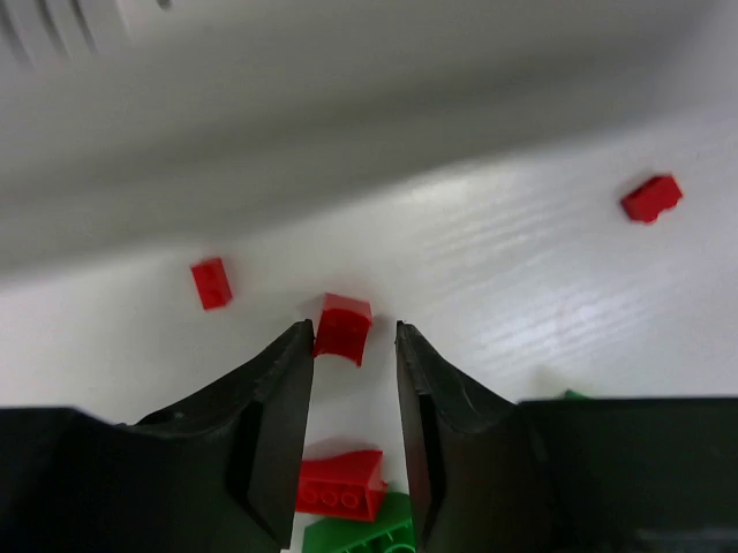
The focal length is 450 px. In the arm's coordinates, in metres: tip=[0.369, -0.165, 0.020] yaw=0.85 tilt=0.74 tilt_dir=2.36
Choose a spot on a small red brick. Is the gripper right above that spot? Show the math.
Small red brick: pixel (343, 326)
Where the gripper would land: (352, 333)
Error right in the picture ≈ -0.003 m
Error up in the picture ≈ 0.004 m
Picture right, in the arm's axes = (cos(yaw), sin(yaw)) = (cos(0.85), sin(0.85)) = (0.660, 0.751)
Picture up, in the arm's axes = (-sin(yaw), cos(yaw)) = (-0.751, 0.660)
Move = error right × picture right + error up × picture up = -0.003 × (0.660, 0.751) + 0.004 × (-0.751, 0.660) = (-0.005, 0.000) m
Target = tip + move = (0.369, -0.165) + (-0.005, 0.000) = (0.364, -0.165) m
Distance to move = √((-0.005)² + 0.000²) = 0.005 m
Lined up (within 0.02 m)? 0.005 < 0.02, so yes
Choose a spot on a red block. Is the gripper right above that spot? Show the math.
Red block: pixel (341, 484)
Where the gripper would land: (352, 333)
Error right in the picture ≈ -0.005 m
Error up in the picture ≈ -0.056 m
Picture right, in the arm's axes = (cos(yaw), sin(yaw)) = (cos(0.85), sin(0.85)) = (0.660, 0.751)
Picture up, in the arm's axes = (-sin(yaw), cos(yaw)) = (-0.751, 0.660)
Move = error right × picture right + error up × picture up = -0.005 × (0.660, 0.751) + (-0.056) × (-0.751, 0.660) = (0.039, -0.041) m
Target = tip + move = (0.369, -0.165) + (0.039, -0.041) = (0.408, -0.206) m
Distance to move = √(0.039² + (-0.041)²) = 0.057 m
Lined up (within 0.02 m)? 0.057 ≥ 0.02, so no
